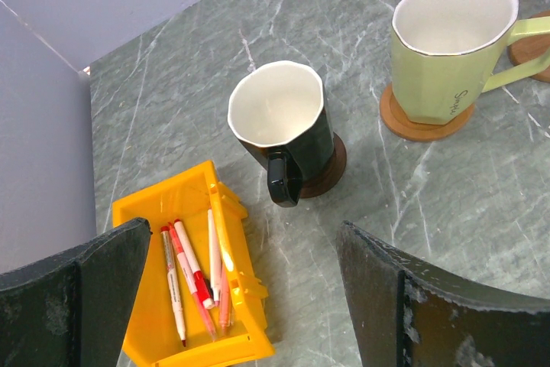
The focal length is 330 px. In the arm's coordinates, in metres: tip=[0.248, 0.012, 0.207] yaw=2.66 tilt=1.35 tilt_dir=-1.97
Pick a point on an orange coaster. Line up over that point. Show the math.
Orange coaster: at (415, 131)
Where the gripper would land: (319, 287)
Gap right in the picture ~ 0.111 m
Gap up in the picture ~ 0.147 m
Picture right, in the arm's axes = (cos(yaw), sin(yaw)) = (cos(2.66), sin(2.66)) = (-0.886, 0.463)
Picture up, in the arm's axes = (-sin(yaw), cos(yaw)) = (-0.463, -0.886)
Move = gap right * picture right + gap up * picture up = 0.111 * (-0.886, 0.463) + 0.147 * (-0.463, -0.886) = (-0.166, -0.079) m
New position = tip + move = (0.248, 0.012) + (-0.166, -0.079) = (0.082, -0.067) m
Distance to move = sqrt((-0.166)**2 + (-0.079)**2) = 0.184 m
Lined up before the move (within 0.02 m)? 0.184 >= 0.02, so no
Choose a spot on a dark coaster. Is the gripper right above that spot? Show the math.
Dark coaster: at (316, 186)
Where the gripper would land: (319, 287)
Gap right in the picture ~ 0.007 m
Gap up in the picture ~ 0.099 m
Picture right, in the arm's axes = (cos(yaw), sin(yaw)) = (cos(2.66), sin(2.66)) = (-0.886, 0.463)
Picture up, in the arm's axes = (-sin(yaw), cos(yaw)) = (-0.463, -0.886)
Move = gap right * picture right + gap up * picture up = 0.007 * (-0.886, 0.463) + 0.099 * (-0.463, -0.886) = (-0.052, -0.084) m
New position = tip + move = (0.248, 0.012) + (-0.052, -0.084) = (0.196, -0.072) m
Distance to move = sqrt((-0.052)**2 + (-0.084)**2) = 0.099 m
Lined up (within 0.02 m)? 0.099 >= 0.02, so no
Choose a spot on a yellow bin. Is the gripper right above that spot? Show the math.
Yellow bin: at (182, 198)
Where the gripper would land: (319, 287)
Gap right in the picture ~ -0.132 m
Gap up in the picture ~ 0.091 m
Picture right, in the arm's axes = (cos(yaw), sin(yaw)) = (cos(2.66), sin(2.66)) = (-0.886, 0.463)
Picture up, in the arm's axes = (-sin(yaw), cos(yaw)) = (-0.463, -0.886)
Move = gap right * picture right + gap up * picture up = -0.132 * (-0.886, 0.463) + 0.091 * (-0.463, -0.886) = (0.075, -0.142) m
New position = tip + move = (0.248, 0.012) + (0.075, -0.142) = (0.323, -0.130) m
Distance to move = sqrt(0.075**2 + (-0.142)**2) = 0.161 m
Lined up (within 0.02 m)? 0.161 >= 0.02, so no
